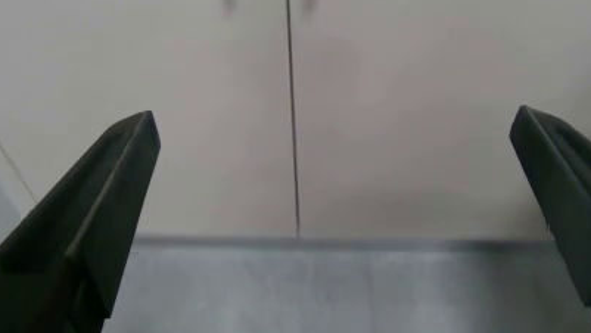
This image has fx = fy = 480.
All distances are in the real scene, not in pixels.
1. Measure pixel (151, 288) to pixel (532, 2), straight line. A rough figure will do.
0.76 m.
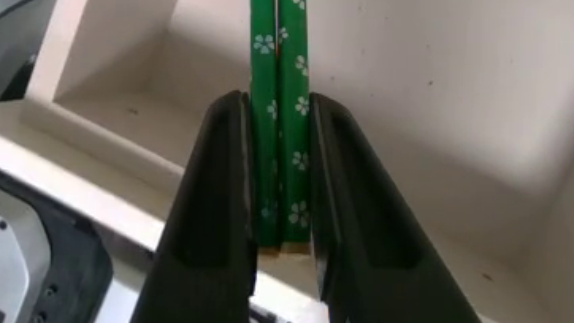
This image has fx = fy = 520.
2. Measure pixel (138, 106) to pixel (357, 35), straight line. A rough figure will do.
0.17 m.
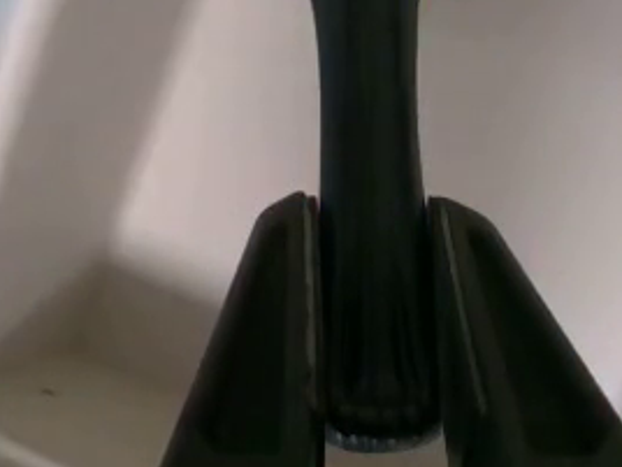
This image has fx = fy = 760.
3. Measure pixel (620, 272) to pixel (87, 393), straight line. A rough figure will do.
0.29 m.
